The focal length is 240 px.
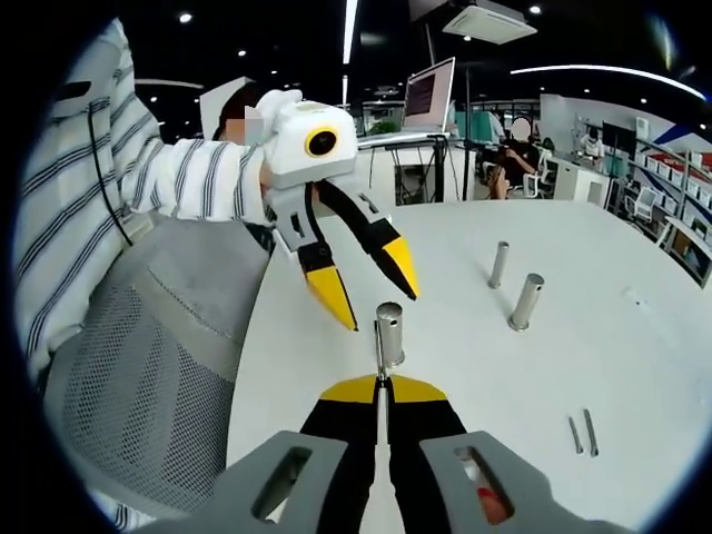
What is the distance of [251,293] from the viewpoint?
33.1 centimetres

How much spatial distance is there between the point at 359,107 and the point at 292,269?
5.184m

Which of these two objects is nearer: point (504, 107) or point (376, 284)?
point (376, 284)

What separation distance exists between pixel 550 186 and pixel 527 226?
10.584 feet

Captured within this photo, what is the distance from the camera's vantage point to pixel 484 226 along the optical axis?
44.4 centimetres

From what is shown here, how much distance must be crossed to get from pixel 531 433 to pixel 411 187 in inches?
98.87

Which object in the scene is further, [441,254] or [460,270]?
[441,254]

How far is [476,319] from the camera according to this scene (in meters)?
0.242

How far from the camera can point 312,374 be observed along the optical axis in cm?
20.2

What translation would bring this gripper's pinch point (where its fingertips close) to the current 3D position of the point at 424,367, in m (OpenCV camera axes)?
(0.045, 0.026, 0.075)

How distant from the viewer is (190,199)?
0.652ft

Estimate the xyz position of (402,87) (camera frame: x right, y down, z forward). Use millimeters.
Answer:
(672, -4007, 3912)

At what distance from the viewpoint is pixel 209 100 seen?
253.4 centimetres

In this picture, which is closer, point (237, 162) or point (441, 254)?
point (237, 162)

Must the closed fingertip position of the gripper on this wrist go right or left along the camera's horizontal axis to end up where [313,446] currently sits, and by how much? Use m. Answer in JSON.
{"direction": "left", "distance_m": 0.020}

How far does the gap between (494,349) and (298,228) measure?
21.4cm

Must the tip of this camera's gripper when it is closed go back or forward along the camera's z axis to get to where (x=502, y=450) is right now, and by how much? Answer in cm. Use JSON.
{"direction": "back", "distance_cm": 8.1}

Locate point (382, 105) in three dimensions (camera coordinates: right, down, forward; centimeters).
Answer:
(24.0, -363.8, 418.7)

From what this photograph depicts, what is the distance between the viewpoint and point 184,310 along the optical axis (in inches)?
8.30

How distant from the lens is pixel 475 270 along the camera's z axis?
31.8cm

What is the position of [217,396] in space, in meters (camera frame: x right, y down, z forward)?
(-0.167, 0.135, 0.189)

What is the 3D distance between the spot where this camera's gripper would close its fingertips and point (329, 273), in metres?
0.080

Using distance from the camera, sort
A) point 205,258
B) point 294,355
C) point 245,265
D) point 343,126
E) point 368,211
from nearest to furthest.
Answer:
point 343,126
point 368,211
point 294,355
point 205,258
point 245,265

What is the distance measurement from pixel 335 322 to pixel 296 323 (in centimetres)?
4.7

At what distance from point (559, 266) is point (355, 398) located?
1.303ft

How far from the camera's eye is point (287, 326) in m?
0.257

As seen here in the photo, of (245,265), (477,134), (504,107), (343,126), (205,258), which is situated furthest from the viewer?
(504,107)
